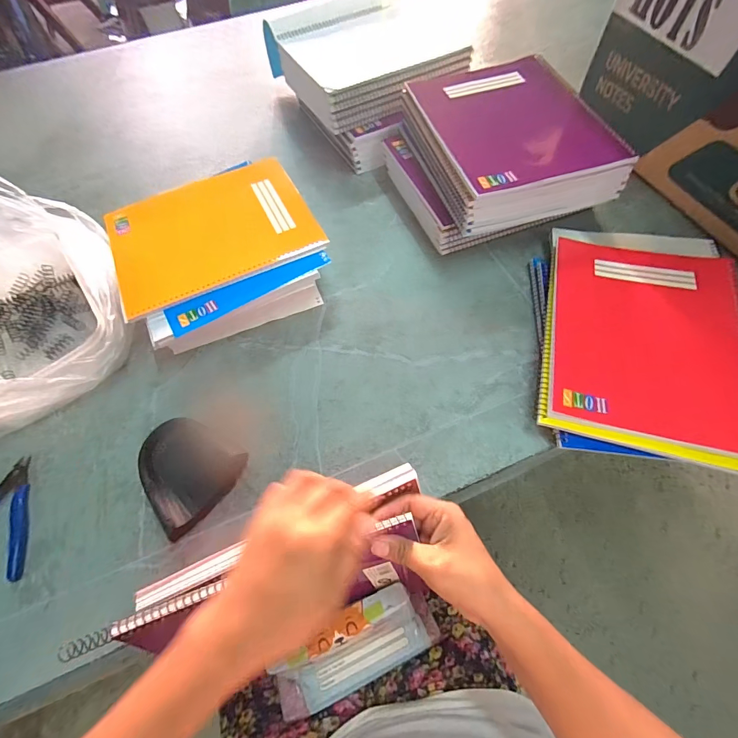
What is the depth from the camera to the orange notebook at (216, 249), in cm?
49.9
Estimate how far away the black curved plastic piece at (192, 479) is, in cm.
38.9
